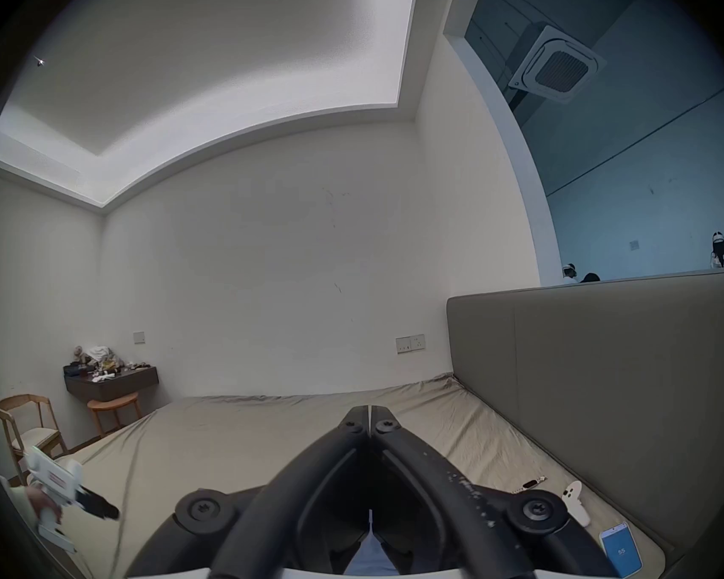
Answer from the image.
quick q: the spot at pixel (x=554, y=348) farther from cam than the spot at pixel (x=362, y=395)?
Answer: No
Does the spot at pixel (x=196, y=409) lie beyond 200 centimetres of the camera?
Answer: No
Guess how far the spot at pixel (x=510, y=391) is from the lens. Use a full sentence.
Answer: The spot at pixel (x=510, y=391) appears at a camera distance of 69.1 centimetres.
whats closer to the camera the spot at pixel (x=497, y=130) or the spot at pixel (x=415, y=112)
Use a full sentence.
Answer: Looking at the spot at pixel (x=497, y=130) and the spot at pixel (x=415, y=112), the camera sits closer to the spot at pixel (x=497, y=130).
What's the distance to the spot at pixel (x=417, y=359) from the camera position? Use a full sentence.
Answer: The camera is separated from the spot at pixel (x=417, y=359) by 141.2 centimetres.
Tell me how far it is between the spot at pixel (x=196, y=409) and the spot at pixel (x=554, y=348). Use a full sentence.
Answer: The real-world distance between the spot at pixel (x=196, y=409) and the spot at pixel (x=554, y=348) is approximately 183.3 centimetres.
